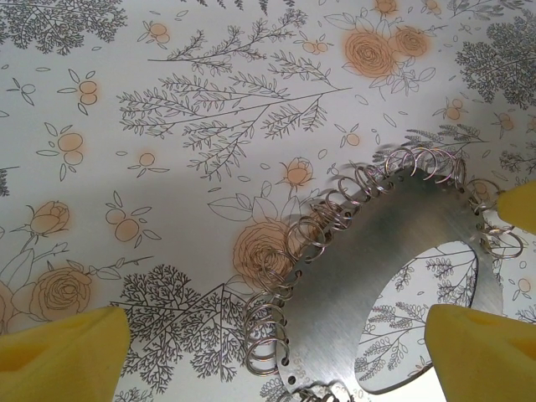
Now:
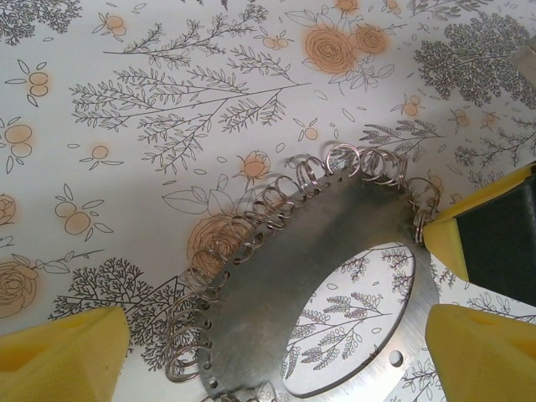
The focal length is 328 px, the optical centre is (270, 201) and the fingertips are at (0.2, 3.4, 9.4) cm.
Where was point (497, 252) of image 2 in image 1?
out of view
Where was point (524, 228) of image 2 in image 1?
out of view
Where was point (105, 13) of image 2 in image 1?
[149, 21]
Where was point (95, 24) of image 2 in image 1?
[140, 32]
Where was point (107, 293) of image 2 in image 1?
[157, 300]
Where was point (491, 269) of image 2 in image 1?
out of view
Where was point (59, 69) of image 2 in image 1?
[107, 78]
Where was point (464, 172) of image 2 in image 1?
[510, 178]
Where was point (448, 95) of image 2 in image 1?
[492, 98]
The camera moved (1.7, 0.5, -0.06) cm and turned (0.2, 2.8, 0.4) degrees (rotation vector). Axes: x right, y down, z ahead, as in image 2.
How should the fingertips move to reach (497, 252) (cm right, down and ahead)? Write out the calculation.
Match in image 1: out of view, so can't triangulate
Depth by eye ≈ 15.6 cm
Right of the camera ≈ 11.0 cm
Down from the camera ≈ 2.5 cm
Offset = (right, down, depth) - fingertips = (11.0, 2.5, 15.6) - (0.2, 3.4, 9.4) = (10.8, -0.9, 6.2) cm
Between the fingers? no
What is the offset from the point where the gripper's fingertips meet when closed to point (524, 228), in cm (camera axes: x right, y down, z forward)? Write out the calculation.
Match in image 1: out of view, so can't triangulate
Depth by eye ≈ 14.5 cm
Right of the camera ≈ 11.4 cm
Down from the camera ≈ 1.2 cm
Offset = (right, down, depth) - fingertips = (11.4, 1.2, 14.5) - (0.2, 3.4, 9.4) = (11.2, -2.2, 5.1) cm
Between the fingers? no
